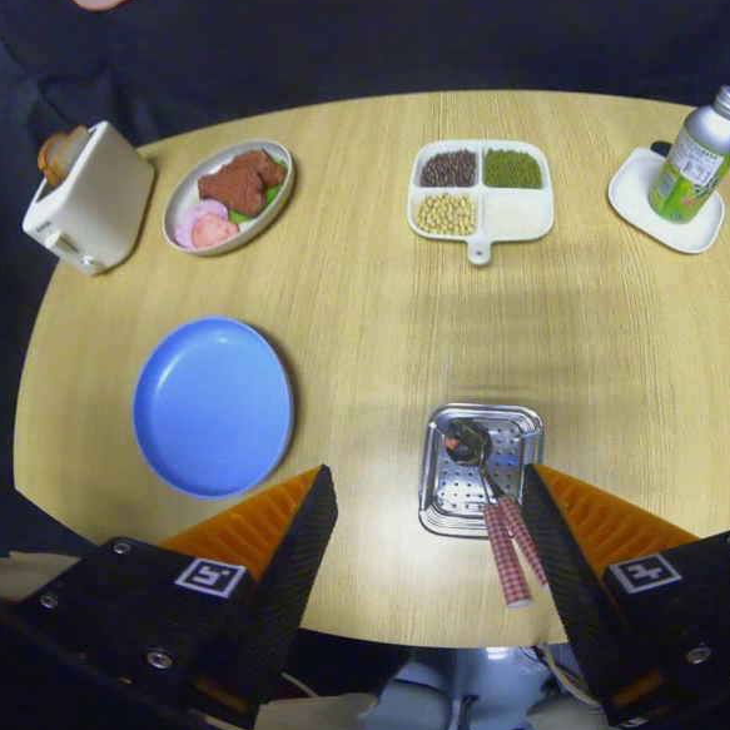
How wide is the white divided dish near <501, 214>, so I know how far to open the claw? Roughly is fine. Approximately 16 centimeters.
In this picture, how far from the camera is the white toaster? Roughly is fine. Approximately 40 centimeters.
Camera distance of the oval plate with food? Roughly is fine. Approximately 47 centimeters.
